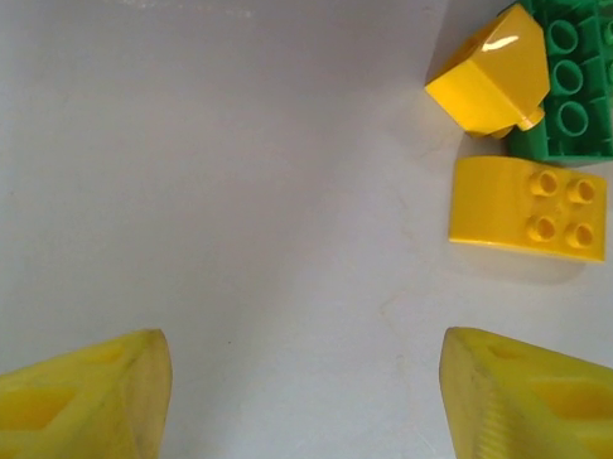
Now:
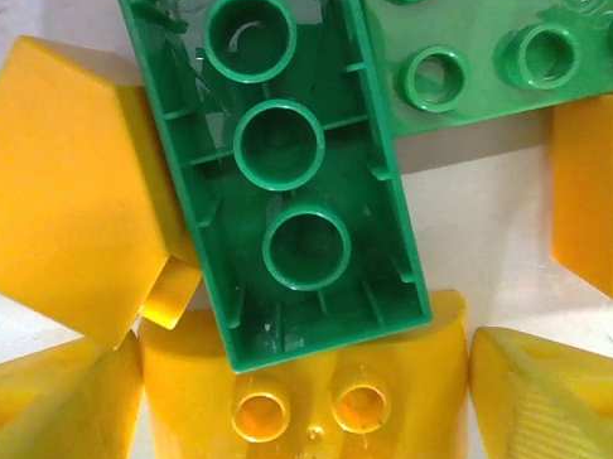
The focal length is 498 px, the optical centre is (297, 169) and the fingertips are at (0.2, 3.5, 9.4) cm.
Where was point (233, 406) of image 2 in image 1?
[539, 175]
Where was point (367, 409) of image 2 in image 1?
[585, 194]
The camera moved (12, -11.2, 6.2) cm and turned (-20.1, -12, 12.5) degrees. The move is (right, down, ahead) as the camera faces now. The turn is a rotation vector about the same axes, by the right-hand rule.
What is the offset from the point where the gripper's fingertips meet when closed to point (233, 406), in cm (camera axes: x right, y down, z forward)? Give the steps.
Same point in image 1: (539, 175)
Lens distortion: small
Without the rotation = (539, 175) rotated by (20.1, 12, -12.5) degrees = (688, -100)
Parallax in y = -100 - 406 = -506 px
Pixels from centre = -100 - 169 = -269 px
Depth = (focal length × move down - pixels from centre × move ahead) / parallax = (498 × (-11.2) - (-269) × 6.2) / (-506) = (-5577.6 - (-1667.8)) / (-506) = -3909.8 / (-506) = 7.7 cm
Right of the camera = (x - centre x) × depth / focal length = (233 - 297) × 7.7 / 498 = -1.0 cm
Down from the camera = (y - centre y) × depth / focal length = (406 - 169) × 7.7 / 498 = 3.7 cm
Offset = (right, down, depth) - fingertips = (-1.0, 3.7, 7.7) - (0.2, 3.5, 9.4) = (-1.2, 0.2, -1.7) cm
Would the fingertips close on that exact spot? yes
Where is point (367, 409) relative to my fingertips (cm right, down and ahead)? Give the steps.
Same point in image 1: (585, 194)
Lens distortion: small
Without the rotation = (585, 194) rotated by (20.1, 12, -12.5) degrees = (754, -91)
Parallax in y = -91 - 409 = -500 px
Pixels from centre = -91 - 169 = -260 px
Depth = (focal length × move down - pixels from centre × move ahead) / parallax = (498 × (-11.2) - (-260) × 6.2) / (-500) = (-5577.6 - (-1612)) / (-500) = -3965.6 / (-500) = 7.9 cm
Right of the camera = (x - centre x) × depth / focal length = (367 - 297) × 7.9 / 498 = 1.1 cm
Down from the camera = (y - centre y) × depth / focal length = (409 - 169) × 7.9 / 498 = 3.8 cm
Offset = (right, down, depth) - fingertips = (1.1, 3.8, 7.9) - (0.2, 3.5, 9.4) = (0.9, 0.3, -1.5) cm
Would the fingertips close on that exact spot? yes
